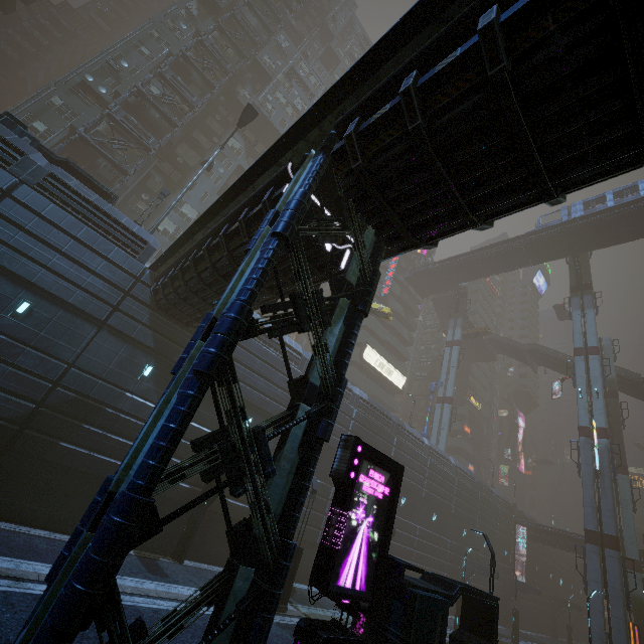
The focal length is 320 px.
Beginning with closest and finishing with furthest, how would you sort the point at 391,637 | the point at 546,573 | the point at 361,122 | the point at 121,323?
the point at 361,122, the point at 391,637, the point at 121,323, the point at 546,573

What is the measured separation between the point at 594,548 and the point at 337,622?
31.8m

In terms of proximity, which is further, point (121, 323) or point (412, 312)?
point (412, 312)

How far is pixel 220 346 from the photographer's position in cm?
498

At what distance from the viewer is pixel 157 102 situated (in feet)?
106

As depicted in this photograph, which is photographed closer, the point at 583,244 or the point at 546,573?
the point at 583,244

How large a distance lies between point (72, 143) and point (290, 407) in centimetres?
3200

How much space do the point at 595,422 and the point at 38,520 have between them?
1638 inches

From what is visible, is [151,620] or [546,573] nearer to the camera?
[151,620]

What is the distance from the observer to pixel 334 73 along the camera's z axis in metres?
53.9

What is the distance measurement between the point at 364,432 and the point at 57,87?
3974 centimetres

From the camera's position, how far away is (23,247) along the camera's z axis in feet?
45.7

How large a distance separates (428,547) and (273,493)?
103 ft

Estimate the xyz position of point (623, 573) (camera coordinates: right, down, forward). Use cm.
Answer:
(2337, 1947, 2497)

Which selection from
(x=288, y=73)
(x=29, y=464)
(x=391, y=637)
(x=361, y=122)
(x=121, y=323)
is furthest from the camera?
(x=288, y=73)

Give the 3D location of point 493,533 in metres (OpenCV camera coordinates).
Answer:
(20.76, 25.63, 38.97)

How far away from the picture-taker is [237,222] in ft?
33.9

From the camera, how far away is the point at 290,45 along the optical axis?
45.2 m

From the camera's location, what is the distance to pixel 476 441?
60.8 metres

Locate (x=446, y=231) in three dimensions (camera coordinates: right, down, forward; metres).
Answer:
(2.91, -2.11, 7.53)

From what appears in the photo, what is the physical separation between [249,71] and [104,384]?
43.6 metres

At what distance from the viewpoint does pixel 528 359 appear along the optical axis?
52.9 meters

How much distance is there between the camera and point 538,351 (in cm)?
5019
